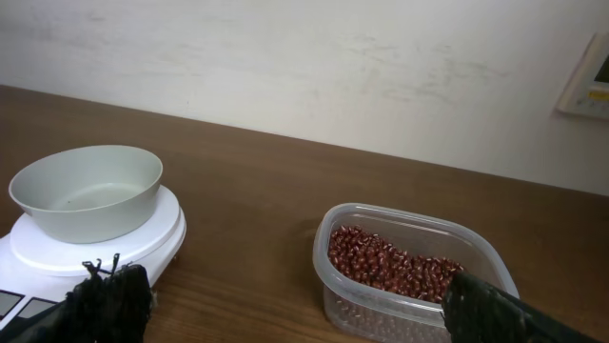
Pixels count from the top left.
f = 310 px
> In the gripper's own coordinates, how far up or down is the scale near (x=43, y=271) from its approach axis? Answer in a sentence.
For the arm to point straight at the scale near (x=43, y=271), its up/down shift in the end effector's frame is 10.8 cm down.
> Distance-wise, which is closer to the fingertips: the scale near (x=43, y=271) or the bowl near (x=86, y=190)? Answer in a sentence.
Of the scale near (x=43, y=271) and the bowl near (x=86, y=190), the one with less distance to the fingertips is the scale.
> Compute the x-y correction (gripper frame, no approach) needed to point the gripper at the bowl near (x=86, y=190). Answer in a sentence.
Aligning the claw with the bowl near (x=86, y=190) in the gripper frame takes 23.4 cm left and 8.5 cm down.
